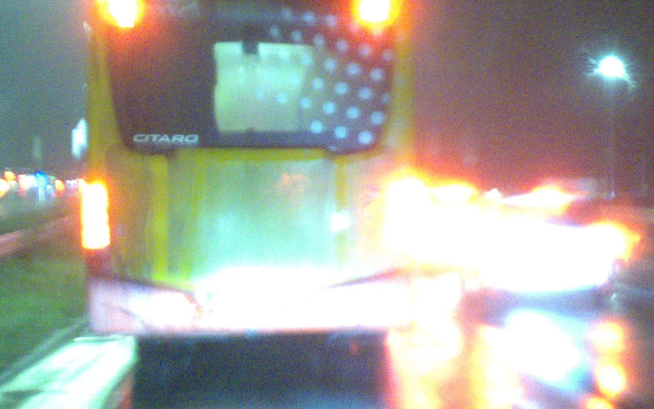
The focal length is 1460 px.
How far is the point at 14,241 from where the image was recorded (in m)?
20.2

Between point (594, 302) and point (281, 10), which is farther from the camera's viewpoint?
point (594, 302)

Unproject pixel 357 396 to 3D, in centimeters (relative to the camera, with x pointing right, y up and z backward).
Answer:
(22, -139, -1057)

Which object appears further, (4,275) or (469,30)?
(469,30)

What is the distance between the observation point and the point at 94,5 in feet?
35.1

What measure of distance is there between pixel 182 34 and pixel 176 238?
4.90ft

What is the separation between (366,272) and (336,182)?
2.27 ft

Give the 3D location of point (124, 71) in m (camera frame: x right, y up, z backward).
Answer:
(-1.49, 0.97, -10.76)

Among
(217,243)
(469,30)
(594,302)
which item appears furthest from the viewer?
(469,30)

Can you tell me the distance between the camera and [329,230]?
423 inches

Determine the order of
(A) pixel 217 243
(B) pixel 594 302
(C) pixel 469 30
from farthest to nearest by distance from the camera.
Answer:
(C) pixel 469 30 > (B) pixel 594 302 > (A) pixel 217 243

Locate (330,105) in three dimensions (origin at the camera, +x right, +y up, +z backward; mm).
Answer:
(26, 725, -10789)

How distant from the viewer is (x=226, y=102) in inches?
422

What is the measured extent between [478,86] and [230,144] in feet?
159

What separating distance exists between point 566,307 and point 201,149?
27.0 ft

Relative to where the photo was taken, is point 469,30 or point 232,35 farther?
point 469,30

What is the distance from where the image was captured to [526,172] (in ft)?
58.8

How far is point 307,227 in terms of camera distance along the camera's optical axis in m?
10.7

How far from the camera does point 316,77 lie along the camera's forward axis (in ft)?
35.3

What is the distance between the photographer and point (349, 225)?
1077 cm

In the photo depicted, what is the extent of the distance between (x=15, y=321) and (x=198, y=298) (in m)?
4.68

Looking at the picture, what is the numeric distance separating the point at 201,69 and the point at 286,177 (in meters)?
1.01

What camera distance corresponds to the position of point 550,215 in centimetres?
1823
